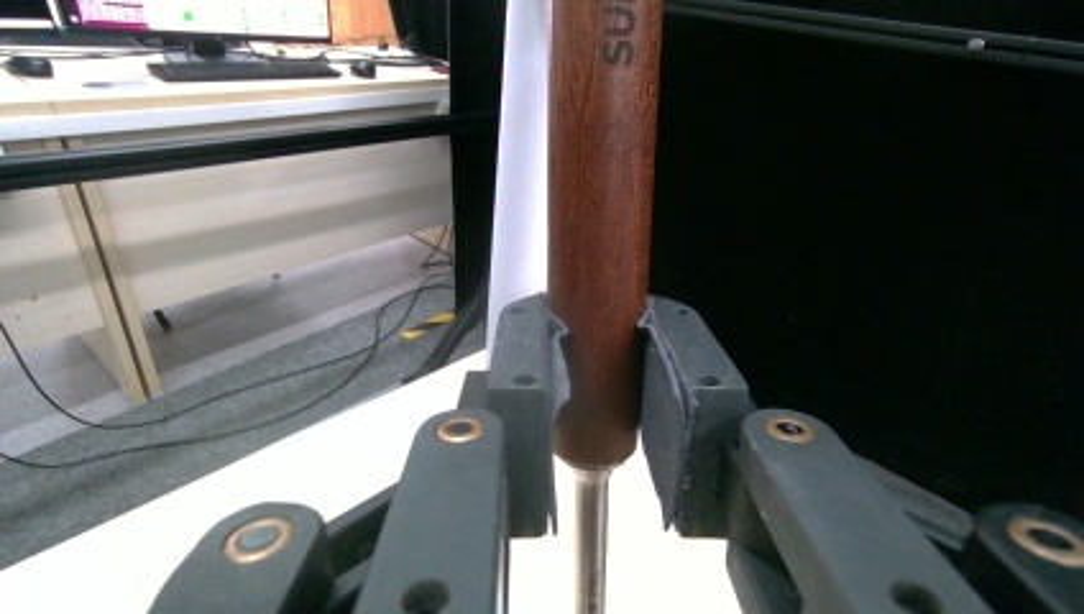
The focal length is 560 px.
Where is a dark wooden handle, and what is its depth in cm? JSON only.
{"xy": [607, 31], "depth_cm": 8.2}
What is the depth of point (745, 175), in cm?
120.8
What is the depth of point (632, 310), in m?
0.094
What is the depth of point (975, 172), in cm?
94.7
